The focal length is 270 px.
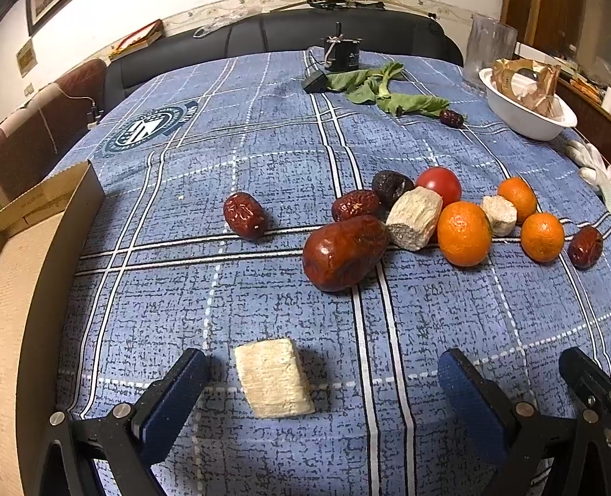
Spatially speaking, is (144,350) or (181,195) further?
(181,195)

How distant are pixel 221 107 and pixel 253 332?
0.293 m

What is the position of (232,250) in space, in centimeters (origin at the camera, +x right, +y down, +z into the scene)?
(-4.2, 0.1, 15.2)

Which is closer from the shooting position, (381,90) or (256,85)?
(381,90)

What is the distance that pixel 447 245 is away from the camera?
126mm

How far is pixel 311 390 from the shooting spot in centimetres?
10.2

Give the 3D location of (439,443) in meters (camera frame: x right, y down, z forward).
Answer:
(0.054, 0.079, 0.080)

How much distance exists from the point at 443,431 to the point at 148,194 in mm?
250

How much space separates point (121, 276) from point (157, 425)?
11.6cm

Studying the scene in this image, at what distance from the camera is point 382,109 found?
0.860 ft

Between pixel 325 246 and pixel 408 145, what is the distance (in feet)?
0.479

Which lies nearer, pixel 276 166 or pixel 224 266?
pixel 224 266

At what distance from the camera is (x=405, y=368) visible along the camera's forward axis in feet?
0.343

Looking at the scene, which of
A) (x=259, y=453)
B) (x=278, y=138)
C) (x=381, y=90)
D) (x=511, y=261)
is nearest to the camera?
(x=259, y=453)

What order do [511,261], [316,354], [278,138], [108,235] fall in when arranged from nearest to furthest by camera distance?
[316,354] → [511,261] → [108,235] → [278,138]

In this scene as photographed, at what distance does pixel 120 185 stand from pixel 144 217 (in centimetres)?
7.5

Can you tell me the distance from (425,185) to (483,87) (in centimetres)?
37.9

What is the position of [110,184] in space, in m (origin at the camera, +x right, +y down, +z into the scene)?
(-0.194, -0.067, 0.215)

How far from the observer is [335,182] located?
0.181 metres

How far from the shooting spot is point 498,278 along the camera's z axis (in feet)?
0.421

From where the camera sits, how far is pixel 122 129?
0.313m

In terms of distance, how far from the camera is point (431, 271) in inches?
5.34

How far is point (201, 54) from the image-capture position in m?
0.985
